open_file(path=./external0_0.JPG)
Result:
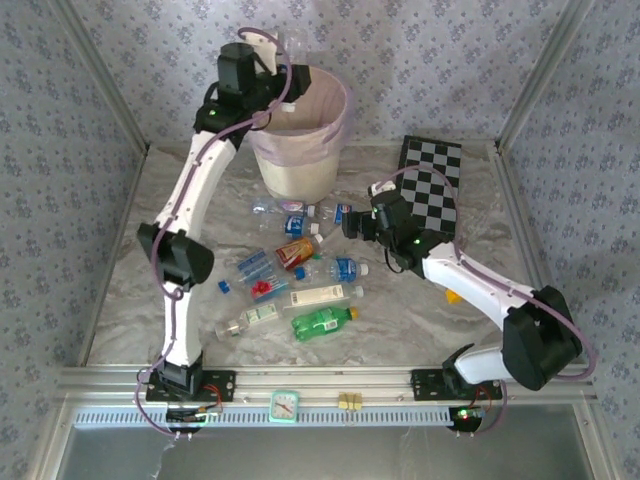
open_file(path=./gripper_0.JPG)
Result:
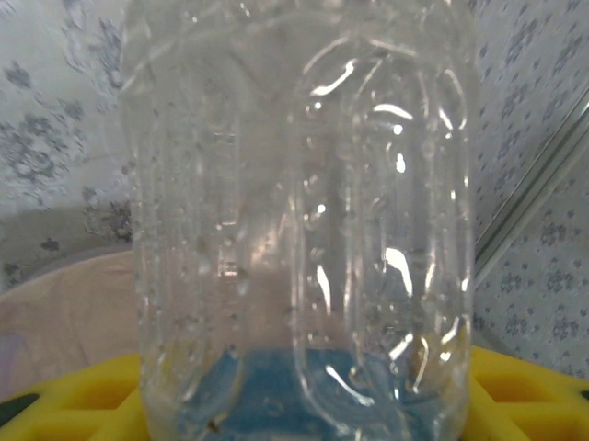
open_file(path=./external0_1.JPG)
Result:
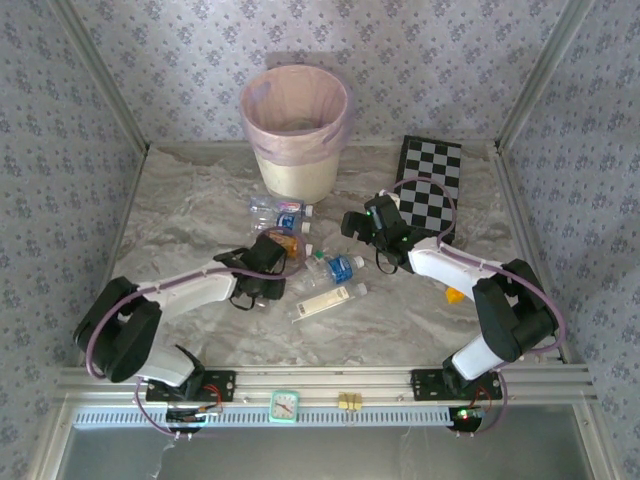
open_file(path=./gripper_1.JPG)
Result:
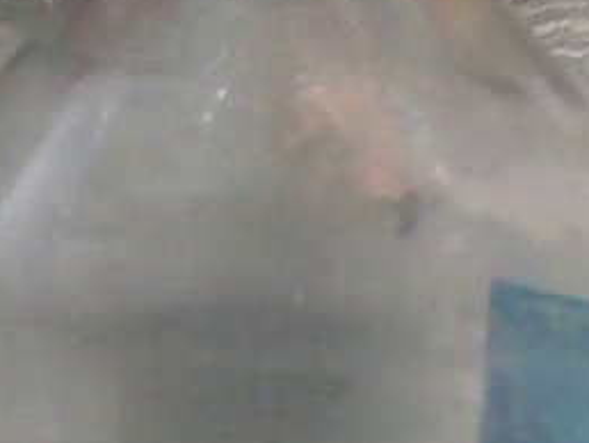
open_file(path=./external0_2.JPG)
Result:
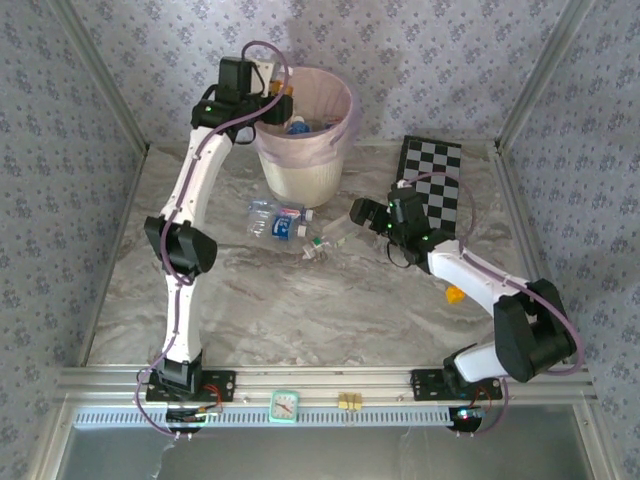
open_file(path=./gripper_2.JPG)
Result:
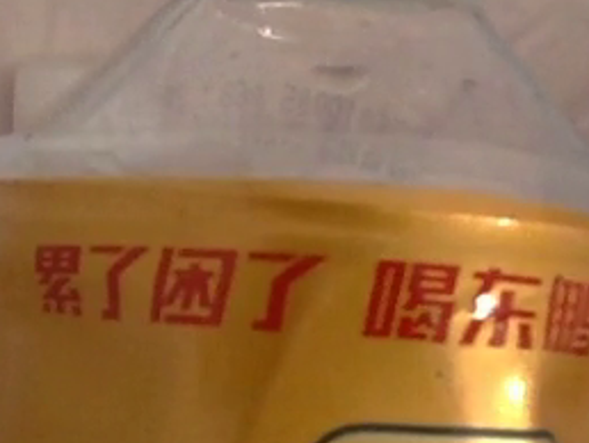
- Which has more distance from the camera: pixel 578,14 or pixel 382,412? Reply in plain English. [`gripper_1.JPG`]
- As for pixel 382,412 and pixel 578,14, the farther away is pixel 578,14.
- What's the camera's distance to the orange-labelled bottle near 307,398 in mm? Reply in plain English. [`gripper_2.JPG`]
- The picture puts the orange-labelled bottle near 307,398 at a depth of 57 mm.
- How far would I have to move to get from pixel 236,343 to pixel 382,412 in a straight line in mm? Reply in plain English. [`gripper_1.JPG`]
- The distance of pixel 236,343 from pixel 382,412 is about 10 mm.
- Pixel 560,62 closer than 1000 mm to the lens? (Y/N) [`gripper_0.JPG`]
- Y
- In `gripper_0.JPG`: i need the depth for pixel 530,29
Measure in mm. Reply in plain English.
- The camera is separated from pixel 530,29 by 398 mm.
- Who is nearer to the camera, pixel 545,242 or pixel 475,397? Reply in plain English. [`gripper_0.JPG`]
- Between pixel 545,242 and pixel 475,397, the one that comes first in depth is pixel 475,397.
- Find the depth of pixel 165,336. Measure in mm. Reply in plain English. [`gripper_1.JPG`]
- Pixel 165,336 appears at a camera distance of 57 mm.
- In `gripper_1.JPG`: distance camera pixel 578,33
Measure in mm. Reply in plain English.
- The z-distance from the camera to pixel 578,33 is 112 mm.
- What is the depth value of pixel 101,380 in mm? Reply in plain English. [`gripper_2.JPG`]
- The camera sees pixel 101,380 at a depth of 59 mm.
